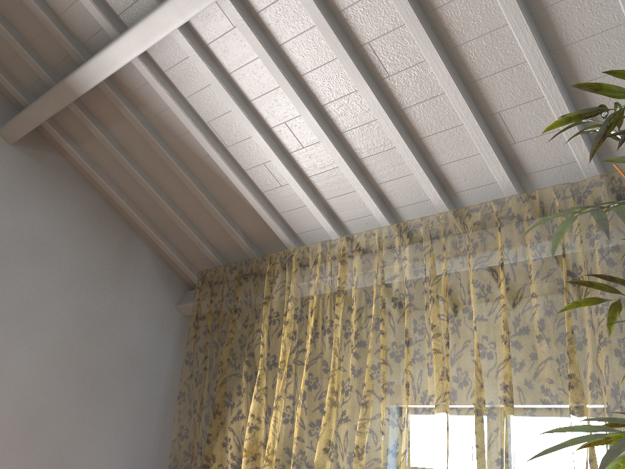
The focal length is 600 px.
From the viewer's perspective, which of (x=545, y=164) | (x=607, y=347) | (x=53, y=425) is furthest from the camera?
(x=607, y=347)

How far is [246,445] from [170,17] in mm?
18350

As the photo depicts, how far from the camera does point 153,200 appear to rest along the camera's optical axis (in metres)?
4.81

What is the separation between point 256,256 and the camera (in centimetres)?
466

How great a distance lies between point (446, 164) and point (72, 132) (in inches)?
113

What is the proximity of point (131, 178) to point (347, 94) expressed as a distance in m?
2.15

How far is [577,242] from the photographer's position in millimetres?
9136

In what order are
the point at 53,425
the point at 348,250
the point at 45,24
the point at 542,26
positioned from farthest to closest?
1. the point at 348,250
2. the point at 53,425
3. the point at 45,24
4. the point at 542,26

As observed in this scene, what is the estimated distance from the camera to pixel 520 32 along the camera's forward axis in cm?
264

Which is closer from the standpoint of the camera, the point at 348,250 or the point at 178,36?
the point at 178,36

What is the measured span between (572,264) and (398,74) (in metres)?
8.13

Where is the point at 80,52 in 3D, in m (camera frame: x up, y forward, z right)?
(1.16, 3.87, -1.49)

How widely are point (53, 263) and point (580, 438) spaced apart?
429 centimetres

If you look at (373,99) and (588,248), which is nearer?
(373,99)

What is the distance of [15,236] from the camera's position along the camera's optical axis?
4472 millimetres

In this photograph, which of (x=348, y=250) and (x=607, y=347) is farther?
(x=348, y=250)

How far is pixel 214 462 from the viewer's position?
71.2 ft

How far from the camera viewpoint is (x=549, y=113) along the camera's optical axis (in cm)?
292

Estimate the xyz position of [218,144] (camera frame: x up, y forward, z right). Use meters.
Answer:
(0.60, 4.01, -0.63)

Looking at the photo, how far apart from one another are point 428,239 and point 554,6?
387 inches

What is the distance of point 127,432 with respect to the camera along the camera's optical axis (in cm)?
483

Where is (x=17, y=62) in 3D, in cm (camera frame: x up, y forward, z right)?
(121, 428, -208)

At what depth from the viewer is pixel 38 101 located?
4.04 metres
